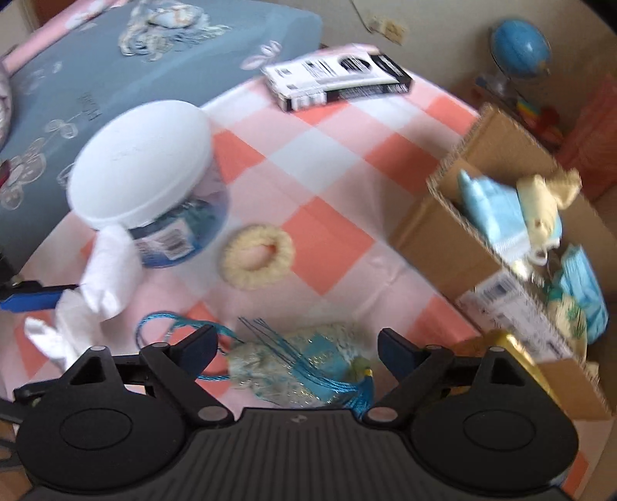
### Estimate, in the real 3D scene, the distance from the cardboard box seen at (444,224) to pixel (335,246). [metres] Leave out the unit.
0.079

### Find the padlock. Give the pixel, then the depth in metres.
Not found.

